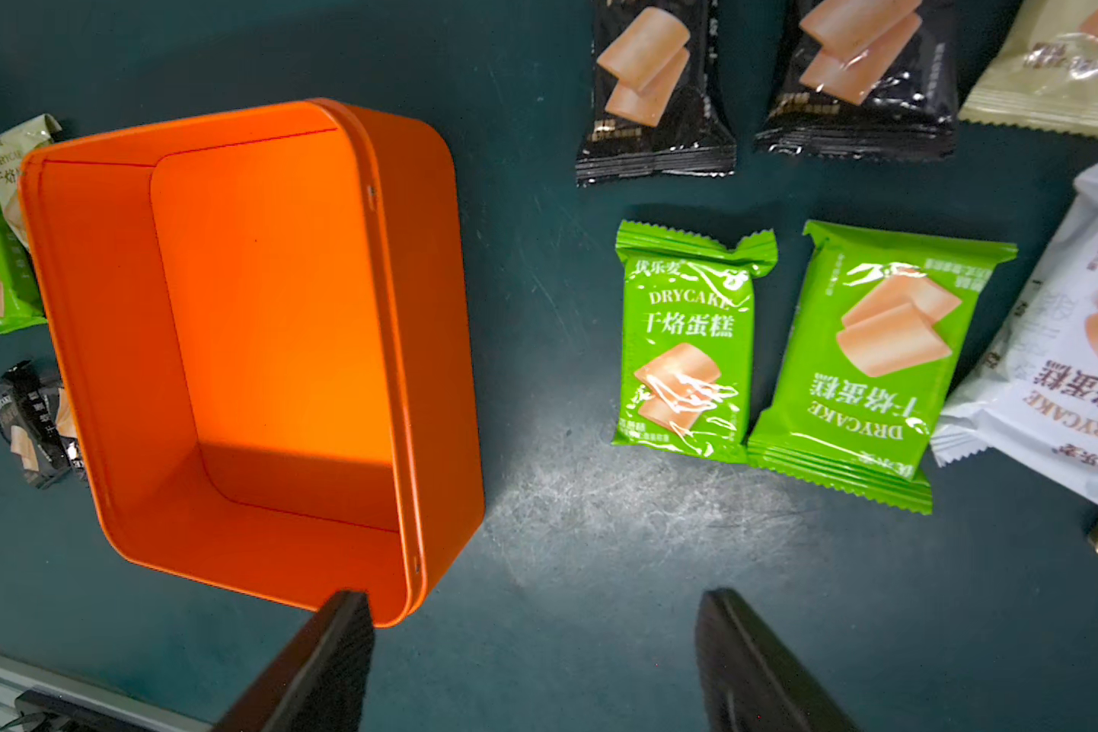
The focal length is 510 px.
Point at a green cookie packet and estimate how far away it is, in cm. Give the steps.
Pixel: (888, 295)
Edge pixels: (841, 489), (912, 234)
Size in the image = sqrt((912 - 841)^2 + (489 - 234)^2) = 265 px
True size: about 7.9 cm
Distance = focal length * true size / size in the image = 510 * 7.9 / 265 = 15.2 cm
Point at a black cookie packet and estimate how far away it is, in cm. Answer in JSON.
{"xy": [868, 89], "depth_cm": 14.6}
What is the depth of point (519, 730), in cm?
26.5
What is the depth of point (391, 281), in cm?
17.4
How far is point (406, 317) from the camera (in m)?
0.18
